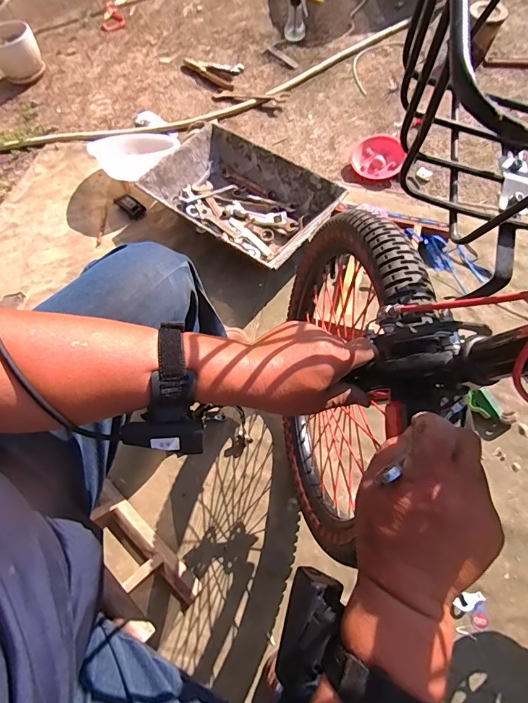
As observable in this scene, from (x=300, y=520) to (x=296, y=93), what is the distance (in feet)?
4.389

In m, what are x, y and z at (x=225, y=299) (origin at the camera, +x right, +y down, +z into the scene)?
(-0.099, -0.133, 0.994)

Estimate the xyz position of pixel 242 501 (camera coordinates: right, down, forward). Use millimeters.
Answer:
(-43, 299, 772)

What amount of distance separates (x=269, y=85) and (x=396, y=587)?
1535 mm

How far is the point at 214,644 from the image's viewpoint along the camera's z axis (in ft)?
2.207

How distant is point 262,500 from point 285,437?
0.131 meters

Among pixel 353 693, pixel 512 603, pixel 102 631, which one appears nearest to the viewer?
pixel 353 693

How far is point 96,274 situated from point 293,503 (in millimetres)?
561

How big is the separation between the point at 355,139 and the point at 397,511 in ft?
4.041

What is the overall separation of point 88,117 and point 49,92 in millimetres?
231

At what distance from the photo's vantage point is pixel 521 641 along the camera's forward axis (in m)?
0.676

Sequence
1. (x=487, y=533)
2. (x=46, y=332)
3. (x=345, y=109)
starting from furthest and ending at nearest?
(x=345, y=109) → (x=46, y=332) → (x=487, y=533)

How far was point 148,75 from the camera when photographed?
1411 mm

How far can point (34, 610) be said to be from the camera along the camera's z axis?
0.241 m

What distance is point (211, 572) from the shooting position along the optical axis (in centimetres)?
72.4

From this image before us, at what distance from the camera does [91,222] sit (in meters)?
1.121

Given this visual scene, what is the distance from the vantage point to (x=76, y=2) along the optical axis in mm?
1637

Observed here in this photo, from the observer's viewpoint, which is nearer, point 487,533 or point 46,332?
point 487,533

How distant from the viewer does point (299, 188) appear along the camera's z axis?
1044 millimetres

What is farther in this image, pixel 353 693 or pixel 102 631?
pixel 102 631

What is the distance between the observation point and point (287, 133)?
1.255 m

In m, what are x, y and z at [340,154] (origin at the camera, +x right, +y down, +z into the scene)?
(0.236, -0.610, 1.195)

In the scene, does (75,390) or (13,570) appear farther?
(75,390)
